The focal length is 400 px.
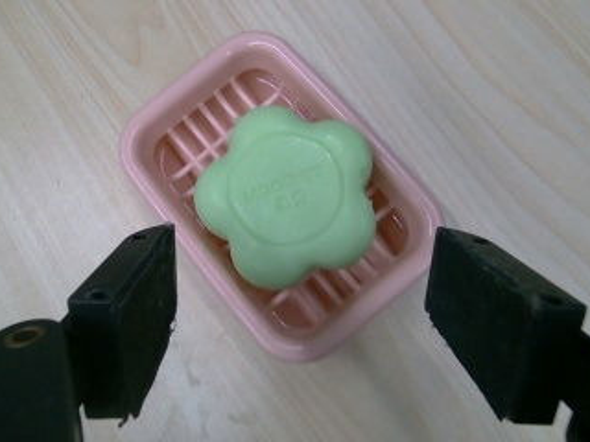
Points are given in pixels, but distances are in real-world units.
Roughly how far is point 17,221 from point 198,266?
0.105 meters

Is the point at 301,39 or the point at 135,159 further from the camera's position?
the point at 301,39

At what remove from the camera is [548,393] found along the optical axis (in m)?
0.071

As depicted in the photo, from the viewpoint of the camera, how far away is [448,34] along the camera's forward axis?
0.196 m

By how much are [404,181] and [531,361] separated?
0.095 metres

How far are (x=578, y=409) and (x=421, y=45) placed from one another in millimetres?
173

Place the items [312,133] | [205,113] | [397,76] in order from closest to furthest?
[312,133], [205,113], [397,76]

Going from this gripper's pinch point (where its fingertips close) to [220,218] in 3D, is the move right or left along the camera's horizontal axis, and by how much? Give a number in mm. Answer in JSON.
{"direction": "left", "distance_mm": 25}

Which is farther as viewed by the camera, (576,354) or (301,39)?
(301,39)

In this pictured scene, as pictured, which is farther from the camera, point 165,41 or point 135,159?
point 165,41

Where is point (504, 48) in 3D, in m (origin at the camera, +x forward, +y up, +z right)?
(0.194, 0.081, 0.097)

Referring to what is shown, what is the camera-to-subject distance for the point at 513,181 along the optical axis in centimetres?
18.6

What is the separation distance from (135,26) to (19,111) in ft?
0.244

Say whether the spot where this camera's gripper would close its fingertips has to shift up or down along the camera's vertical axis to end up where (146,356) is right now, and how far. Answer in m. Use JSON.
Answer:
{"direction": "down", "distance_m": 0.020}

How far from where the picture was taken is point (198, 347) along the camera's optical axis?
177 mm

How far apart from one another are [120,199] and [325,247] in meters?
0.110

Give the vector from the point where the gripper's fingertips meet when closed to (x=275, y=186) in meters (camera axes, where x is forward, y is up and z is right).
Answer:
(0.021, 0.018, -0.006)

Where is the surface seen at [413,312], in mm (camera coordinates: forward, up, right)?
(179, -40, 51)

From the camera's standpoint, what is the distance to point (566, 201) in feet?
0.602

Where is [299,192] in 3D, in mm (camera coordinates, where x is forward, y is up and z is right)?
(133, 9, 1)

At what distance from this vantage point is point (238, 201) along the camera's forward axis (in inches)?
5.24

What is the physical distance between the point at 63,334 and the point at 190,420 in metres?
0.131

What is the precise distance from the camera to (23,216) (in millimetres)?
186

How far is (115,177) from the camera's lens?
189mm

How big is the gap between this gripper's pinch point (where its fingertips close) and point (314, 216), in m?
0.022

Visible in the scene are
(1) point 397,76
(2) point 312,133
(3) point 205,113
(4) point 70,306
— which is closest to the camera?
(4) point 70,306

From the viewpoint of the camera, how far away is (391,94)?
0.631 feet
